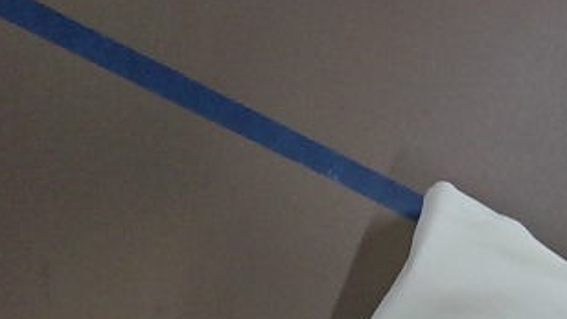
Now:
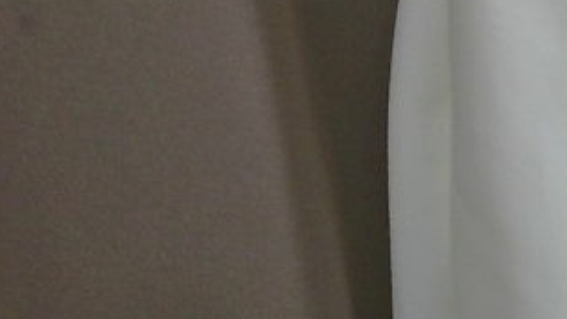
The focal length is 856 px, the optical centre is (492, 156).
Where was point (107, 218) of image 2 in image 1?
out of view
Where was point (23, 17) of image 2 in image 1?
[156, 301]
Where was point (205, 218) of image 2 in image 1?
out of view
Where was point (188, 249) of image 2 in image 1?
out of view
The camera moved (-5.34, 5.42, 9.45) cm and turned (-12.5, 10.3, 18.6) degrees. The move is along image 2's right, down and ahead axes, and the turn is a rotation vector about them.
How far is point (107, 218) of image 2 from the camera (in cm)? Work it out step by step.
Same point in image 1: out of view, so can't triangulate
Depth ≈ 16.0 cm
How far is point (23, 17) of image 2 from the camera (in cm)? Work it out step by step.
Same point in image 1: (156, 301)
Lens distortion: small
Corrected for the turn = (156, 301) rotated by (12.5, -10.3, -18.6) degrees = (17, 251)
Disparity in y = 251 − 17 = 234 px
Pixels from centre = 251 − 156 = 95 px
Depth = (focal length × move down − pixels from centre × move ahead) ÷ disparity = (856 × 5.42 − 95 × 9.45) ÷ 234 = (4639.52 − 897.75) ÷ 234 = 3741.77 ÷ 234 = 16.0 cm
